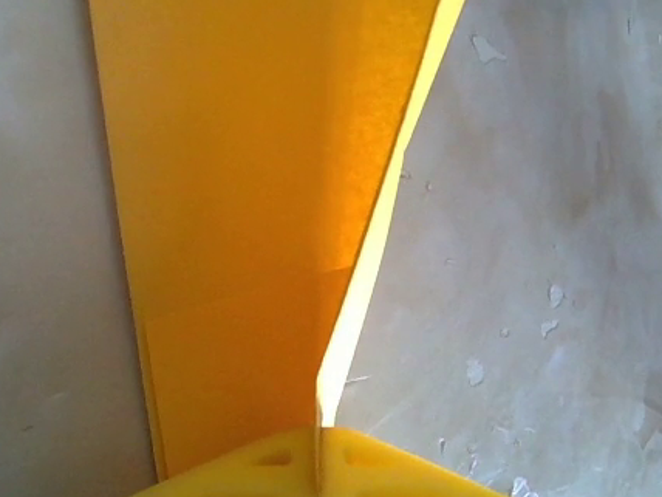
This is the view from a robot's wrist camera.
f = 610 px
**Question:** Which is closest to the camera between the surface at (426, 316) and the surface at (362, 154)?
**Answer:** the surface at (362, 154)

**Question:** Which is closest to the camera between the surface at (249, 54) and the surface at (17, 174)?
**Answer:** the surface at (17, 174)

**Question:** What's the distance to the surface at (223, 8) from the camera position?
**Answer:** 9.0 cm

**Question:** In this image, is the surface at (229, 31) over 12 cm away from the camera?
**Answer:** nope

